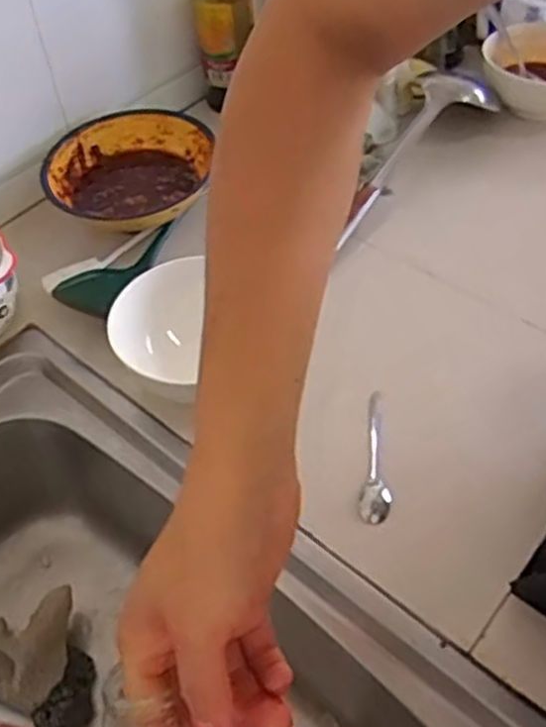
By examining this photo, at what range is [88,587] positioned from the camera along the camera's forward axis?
756 mm

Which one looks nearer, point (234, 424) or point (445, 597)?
point (234, 424)

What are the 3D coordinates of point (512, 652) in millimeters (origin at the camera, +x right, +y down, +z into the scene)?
(151, 181, 511)

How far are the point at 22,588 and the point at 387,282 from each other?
0.452 metres

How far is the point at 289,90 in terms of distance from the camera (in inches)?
13.10

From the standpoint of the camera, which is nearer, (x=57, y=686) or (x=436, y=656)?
(x=436, y=656)

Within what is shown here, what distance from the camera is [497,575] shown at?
545 millimetres

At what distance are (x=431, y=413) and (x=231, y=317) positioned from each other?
0.335 meters

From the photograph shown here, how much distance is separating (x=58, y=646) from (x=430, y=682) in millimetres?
311

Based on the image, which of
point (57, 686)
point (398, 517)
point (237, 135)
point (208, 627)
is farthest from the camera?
point (57, 686)

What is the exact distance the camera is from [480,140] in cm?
85.9

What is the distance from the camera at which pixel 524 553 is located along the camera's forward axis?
1.811 feet

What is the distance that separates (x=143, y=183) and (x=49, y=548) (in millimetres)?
379

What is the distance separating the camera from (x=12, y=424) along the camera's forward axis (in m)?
0.681

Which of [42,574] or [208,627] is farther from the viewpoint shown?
[42,574]

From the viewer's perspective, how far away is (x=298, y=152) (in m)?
0.337

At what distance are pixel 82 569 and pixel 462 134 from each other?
0.613 meters

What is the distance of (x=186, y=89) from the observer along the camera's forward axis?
944 millimetres

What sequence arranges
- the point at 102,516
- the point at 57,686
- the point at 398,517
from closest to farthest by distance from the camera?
the point at 398,517
the point at 57,686
the point at 102,516

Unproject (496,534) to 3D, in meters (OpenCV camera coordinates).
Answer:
(0.158, 0.119, 0.563)

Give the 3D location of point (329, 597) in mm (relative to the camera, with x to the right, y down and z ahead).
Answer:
(38, 159, 544)

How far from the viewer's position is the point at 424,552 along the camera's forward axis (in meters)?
0.559

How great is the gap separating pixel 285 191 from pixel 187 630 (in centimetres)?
18.6
